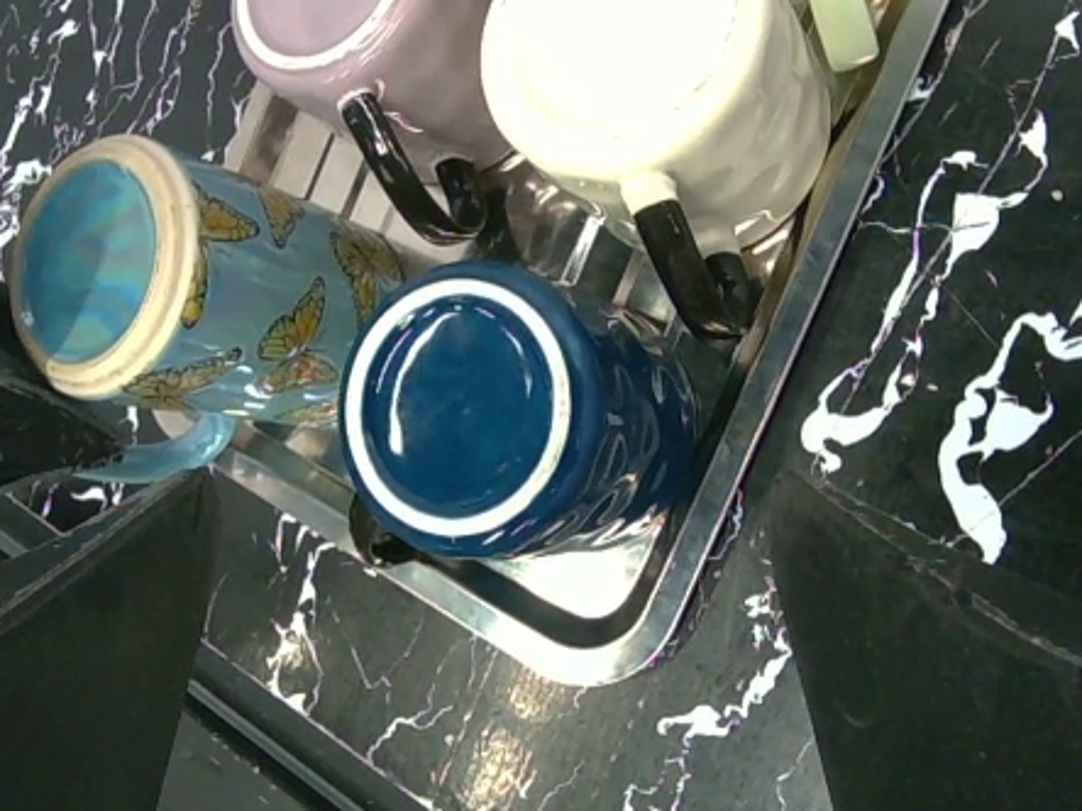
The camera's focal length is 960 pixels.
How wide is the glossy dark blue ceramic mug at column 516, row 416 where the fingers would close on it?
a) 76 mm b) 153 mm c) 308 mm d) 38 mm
a

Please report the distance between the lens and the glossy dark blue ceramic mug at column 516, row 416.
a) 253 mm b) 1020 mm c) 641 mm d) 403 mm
a

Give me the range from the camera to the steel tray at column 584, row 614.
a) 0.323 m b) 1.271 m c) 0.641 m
a

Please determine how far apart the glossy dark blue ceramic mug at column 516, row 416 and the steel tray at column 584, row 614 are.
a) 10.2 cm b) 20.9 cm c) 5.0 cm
a

